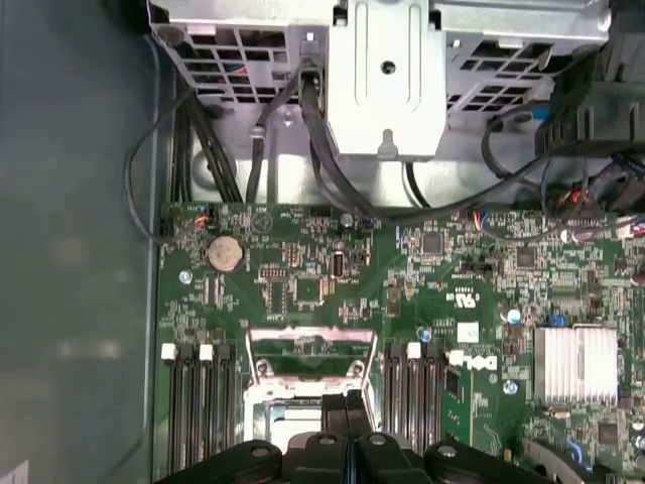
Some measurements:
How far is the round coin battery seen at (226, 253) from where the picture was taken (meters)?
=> 0.231
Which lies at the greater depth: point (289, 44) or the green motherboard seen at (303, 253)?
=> green motherboard seen at (303, 253)
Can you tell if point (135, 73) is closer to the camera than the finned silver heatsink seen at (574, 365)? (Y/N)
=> Y
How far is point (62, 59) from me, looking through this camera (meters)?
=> 0.137
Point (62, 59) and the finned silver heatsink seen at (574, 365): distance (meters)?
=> 0.290
